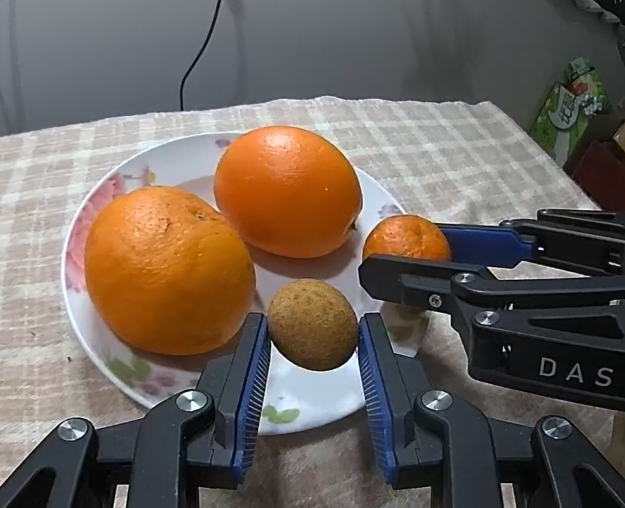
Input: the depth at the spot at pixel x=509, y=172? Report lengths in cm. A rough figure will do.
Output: 34 centimetres
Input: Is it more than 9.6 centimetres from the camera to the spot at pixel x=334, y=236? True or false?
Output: true
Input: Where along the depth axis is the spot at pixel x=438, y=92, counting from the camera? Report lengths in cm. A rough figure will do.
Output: 60 centimetres
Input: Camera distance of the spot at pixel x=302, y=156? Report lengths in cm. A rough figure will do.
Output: 18 centimetres
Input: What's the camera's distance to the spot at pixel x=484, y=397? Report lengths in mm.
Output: 185 millimetres
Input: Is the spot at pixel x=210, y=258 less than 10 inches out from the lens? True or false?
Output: true
